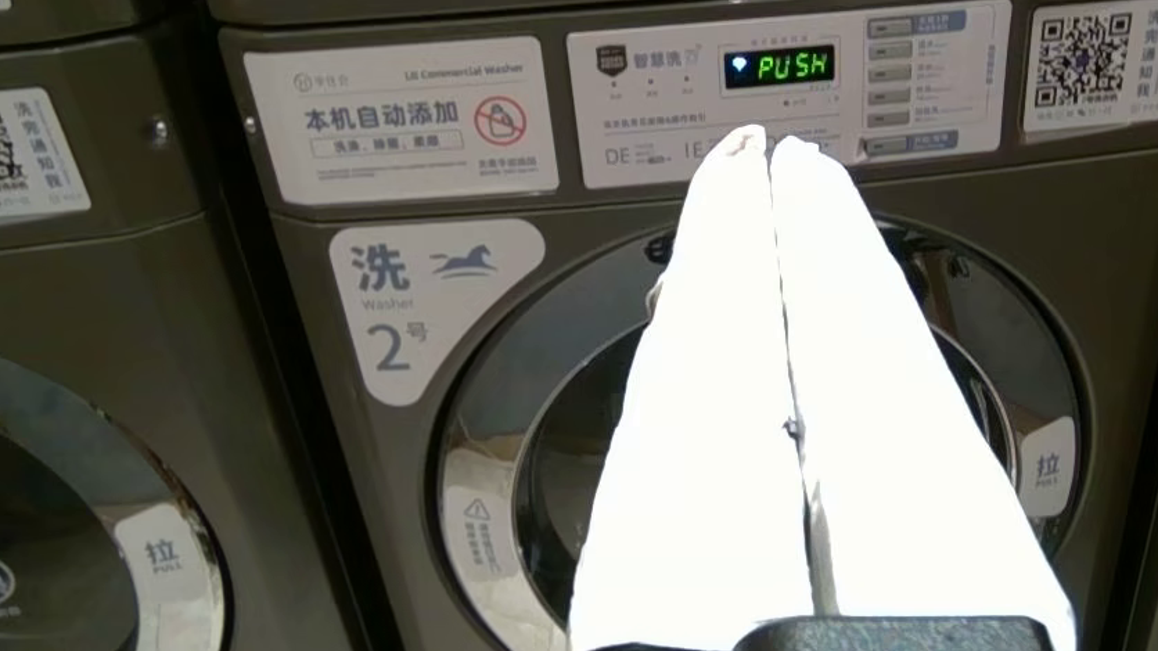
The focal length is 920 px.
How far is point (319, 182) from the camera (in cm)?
60.3
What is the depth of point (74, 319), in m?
0.651
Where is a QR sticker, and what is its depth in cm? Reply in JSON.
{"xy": [1106, 45], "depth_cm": 59.8}
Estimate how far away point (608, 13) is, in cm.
55.5
